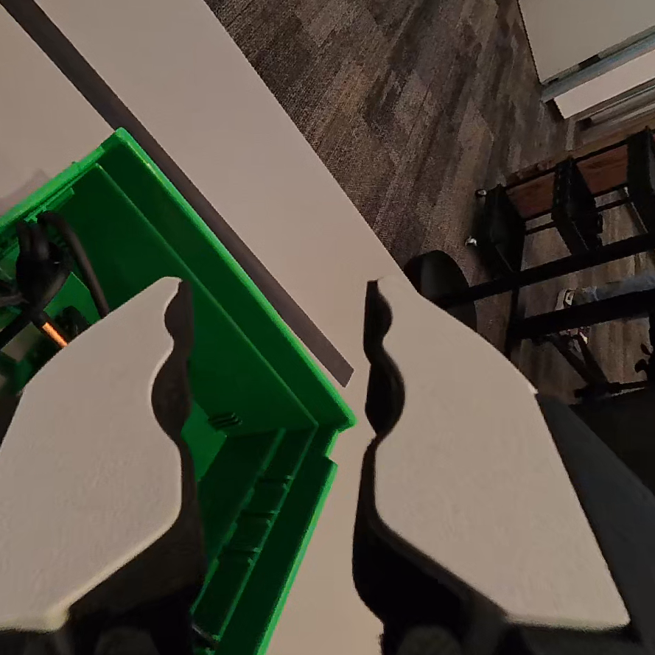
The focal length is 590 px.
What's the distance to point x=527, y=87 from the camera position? 374.1 centimeters
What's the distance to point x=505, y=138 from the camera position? 322.8 centimeters
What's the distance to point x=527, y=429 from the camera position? 9.0 centimeters
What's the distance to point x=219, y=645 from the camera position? 28.2 centimeters
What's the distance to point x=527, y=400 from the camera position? 9.5 centimeters
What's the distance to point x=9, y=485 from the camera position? 7.5 centimeters
